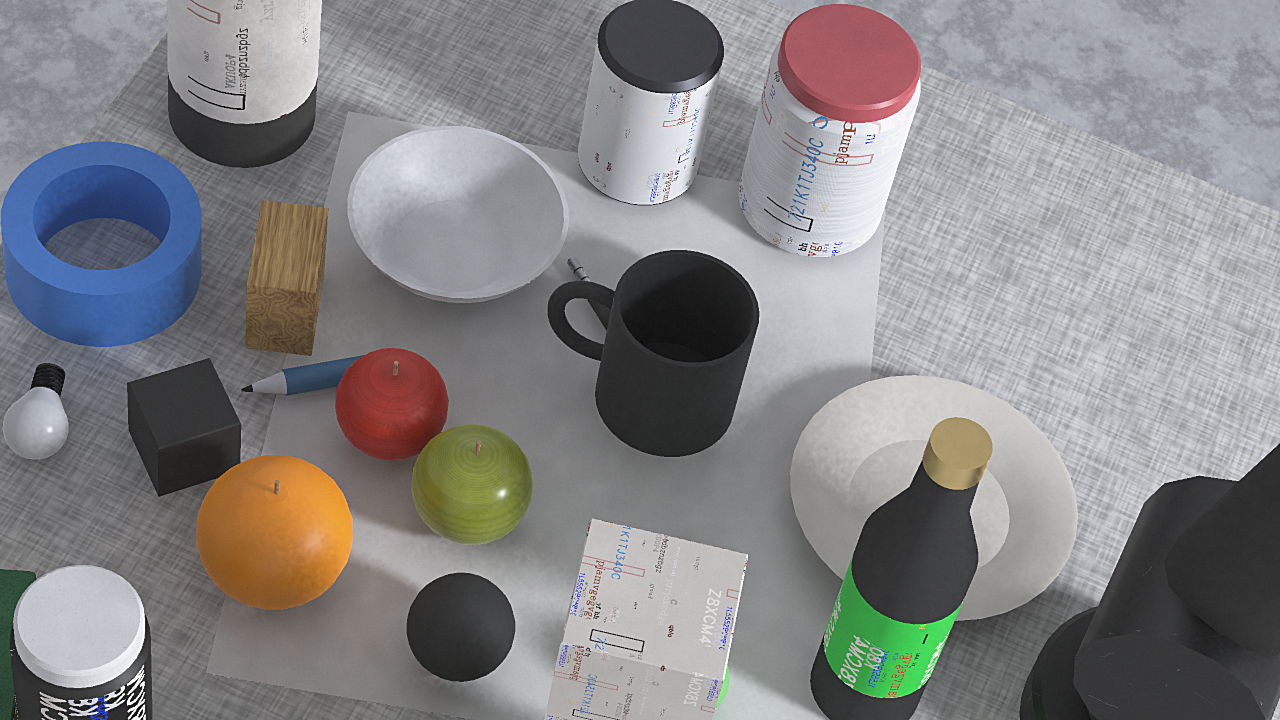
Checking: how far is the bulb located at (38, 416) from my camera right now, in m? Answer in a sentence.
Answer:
The bulb located at (38, 416) lies at roughly 1.47 metres from the camera.
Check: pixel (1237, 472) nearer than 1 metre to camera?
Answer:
No.
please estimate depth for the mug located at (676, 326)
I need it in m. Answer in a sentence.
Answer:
The photo places the mug located at (676, 326) at a depth of 1.58 metres.
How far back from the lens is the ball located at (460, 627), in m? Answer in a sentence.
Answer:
Seen from the camera, the ball located at (460, 627) lies at a depth of 1.40 metres.
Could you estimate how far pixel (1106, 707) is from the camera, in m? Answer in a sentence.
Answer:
In camera coordinates, pixel (1106, 707) has a depth of 1.38 metres.
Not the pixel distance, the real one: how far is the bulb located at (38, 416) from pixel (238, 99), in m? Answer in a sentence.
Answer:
The 3D distance between the bulb located at (38, 416) and pixel (238, 99) comes to 0.23 metres.
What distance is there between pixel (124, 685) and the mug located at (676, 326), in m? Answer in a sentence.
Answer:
The 3D distance between pixel (124, 685) and the mug located at (676, 326) comes to 0.42 metres.
